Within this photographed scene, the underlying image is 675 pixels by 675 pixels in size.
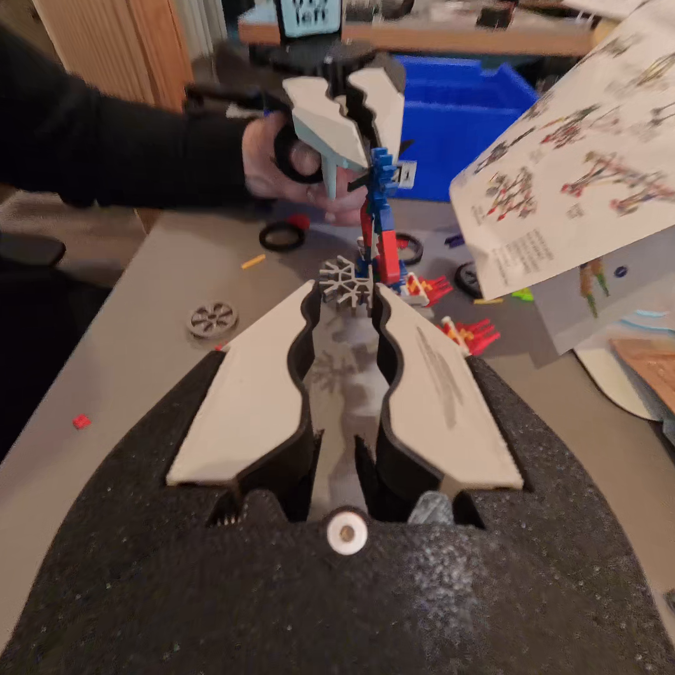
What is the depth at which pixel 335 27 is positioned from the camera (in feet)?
0.743

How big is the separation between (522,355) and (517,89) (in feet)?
1.111

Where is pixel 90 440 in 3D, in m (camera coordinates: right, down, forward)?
(-0.147, 0.061, 0.208)

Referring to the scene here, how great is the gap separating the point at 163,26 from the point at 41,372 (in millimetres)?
703

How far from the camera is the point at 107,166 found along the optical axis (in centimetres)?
31.3

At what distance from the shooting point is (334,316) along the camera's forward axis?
0.272 m

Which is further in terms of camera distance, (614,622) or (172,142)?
(172,142)

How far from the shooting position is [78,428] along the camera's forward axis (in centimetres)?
21.1

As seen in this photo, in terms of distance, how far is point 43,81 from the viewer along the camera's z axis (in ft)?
0.904

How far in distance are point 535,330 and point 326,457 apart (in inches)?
7.65

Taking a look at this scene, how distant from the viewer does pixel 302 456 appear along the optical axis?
0.074m

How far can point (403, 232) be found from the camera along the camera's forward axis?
1.097 feet

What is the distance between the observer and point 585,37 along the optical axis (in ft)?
2.016

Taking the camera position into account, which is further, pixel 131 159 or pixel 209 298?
pixel 131 159

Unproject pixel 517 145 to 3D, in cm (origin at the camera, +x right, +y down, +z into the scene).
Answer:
(12.0, -12.8, 21.0)

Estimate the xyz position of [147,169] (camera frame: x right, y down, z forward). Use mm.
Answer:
(-181, -162, 319)

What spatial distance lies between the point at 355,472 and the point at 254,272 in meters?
0.198

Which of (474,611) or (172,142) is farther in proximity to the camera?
(172,142)

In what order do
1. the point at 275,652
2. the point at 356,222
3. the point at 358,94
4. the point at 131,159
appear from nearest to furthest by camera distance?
the point at 275,652, the point at 358,94, the point at 356,222, the point at 131,159

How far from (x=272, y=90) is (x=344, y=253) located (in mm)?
157

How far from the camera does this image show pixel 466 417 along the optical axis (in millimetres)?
75

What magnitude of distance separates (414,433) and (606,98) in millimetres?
237

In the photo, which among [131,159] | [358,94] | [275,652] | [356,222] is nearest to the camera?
[275,652]
